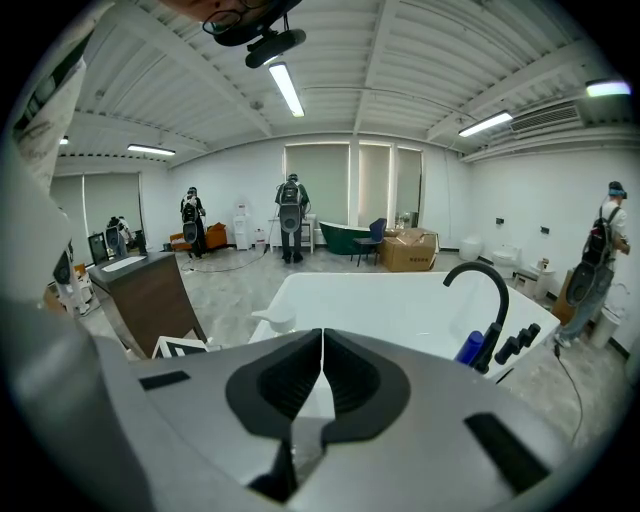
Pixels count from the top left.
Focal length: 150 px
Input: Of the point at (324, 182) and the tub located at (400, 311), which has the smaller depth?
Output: tub located at (400, 311)
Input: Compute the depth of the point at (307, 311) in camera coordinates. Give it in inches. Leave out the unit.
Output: 27
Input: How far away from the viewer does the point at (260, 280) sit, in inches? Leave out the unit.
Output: 86
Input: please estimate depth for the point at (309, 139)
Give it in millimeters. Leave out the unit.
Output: 3190
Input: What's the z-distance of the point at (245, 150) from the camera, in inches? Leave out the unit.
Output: 129
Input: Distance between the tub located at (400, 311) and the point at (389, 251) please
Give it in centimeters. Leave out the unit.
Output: 197
